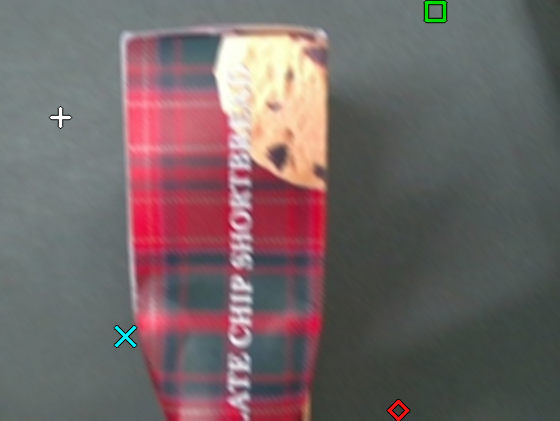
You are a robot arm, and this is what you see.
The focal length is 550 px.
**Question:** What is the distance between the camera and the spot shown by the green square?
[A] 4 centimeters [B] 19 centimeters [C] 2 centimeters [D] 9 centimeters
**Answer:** B

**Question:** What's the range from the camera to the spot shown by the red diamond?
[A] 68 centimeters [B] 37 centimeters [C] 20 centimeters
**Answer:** C

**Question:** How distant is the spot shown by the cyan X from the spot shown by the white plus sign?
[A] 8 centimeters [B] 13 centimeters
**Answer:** A

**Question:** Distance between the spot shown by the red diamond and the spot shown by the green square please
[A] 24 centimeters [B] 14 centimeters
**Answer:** B

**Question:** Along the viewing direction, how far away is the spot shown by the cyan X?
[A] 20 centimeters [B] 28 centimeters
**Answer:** A

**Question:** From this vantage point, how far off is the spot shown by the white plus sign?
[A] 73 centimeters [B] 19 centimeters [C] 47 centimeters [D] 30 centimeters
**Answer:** B

